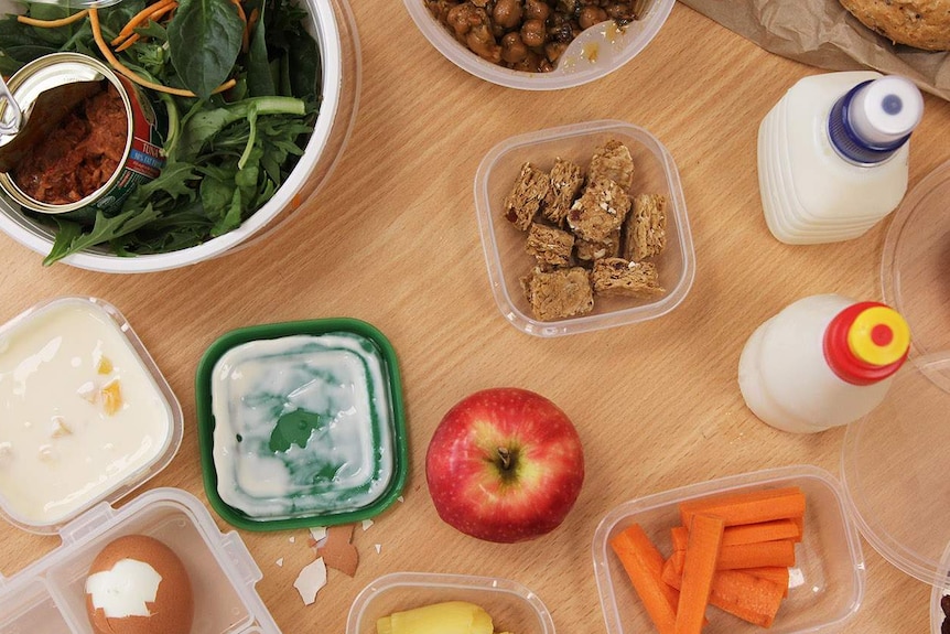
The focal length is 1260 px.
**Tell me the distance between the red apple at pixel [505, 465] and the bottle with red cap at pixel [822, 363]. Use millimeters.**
145 mm

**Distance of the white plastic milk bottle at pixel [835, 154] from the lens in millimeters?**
528 mm

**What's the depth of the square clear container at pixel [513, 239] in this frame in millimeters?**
586 mm

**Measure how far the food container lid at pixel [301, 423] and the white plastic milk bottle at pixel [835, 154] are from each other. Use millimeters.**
268 mm

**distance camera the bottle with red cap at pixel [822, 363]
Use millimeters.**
508 mm

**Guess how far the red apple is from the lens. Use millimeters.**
559 mm

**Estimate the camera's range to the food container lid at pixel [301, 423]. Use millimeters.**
589 mm

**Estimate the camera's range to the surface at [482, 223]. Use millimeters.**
581 mm

